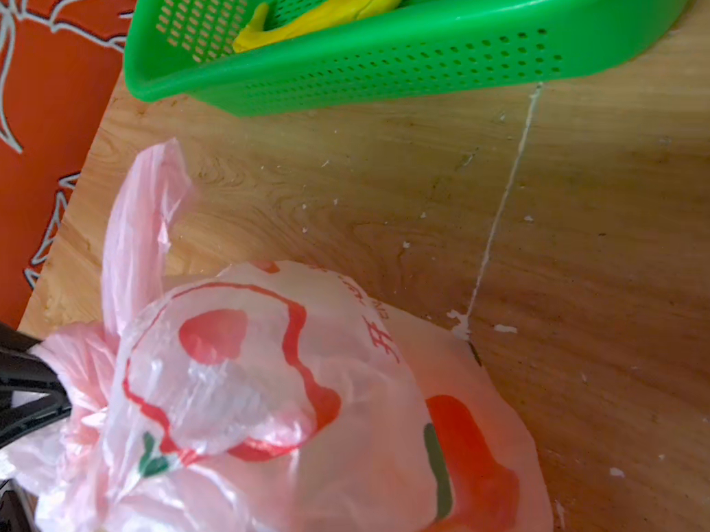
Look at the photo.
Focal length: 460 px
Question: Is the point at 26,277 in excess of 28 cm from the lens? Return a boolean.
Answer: True

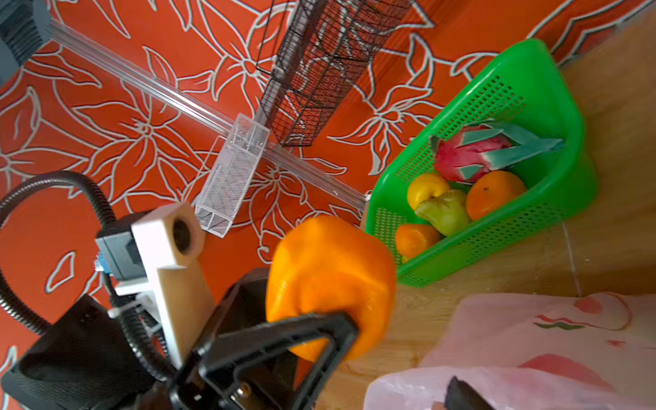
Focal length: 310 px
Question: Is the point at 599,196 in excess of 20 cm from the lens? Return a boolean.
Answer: True

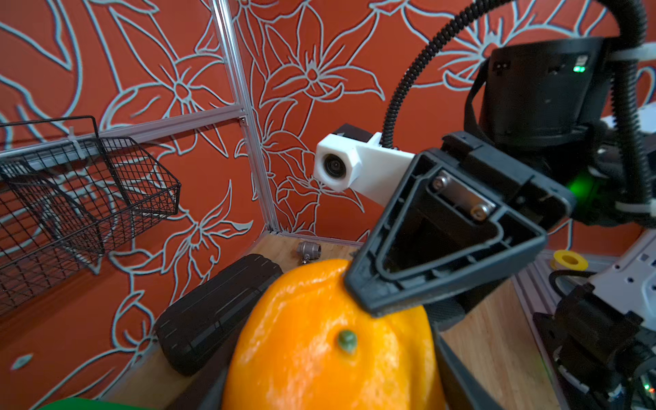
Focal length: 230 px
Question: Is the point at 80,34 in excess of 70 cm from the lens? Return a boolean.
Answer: False

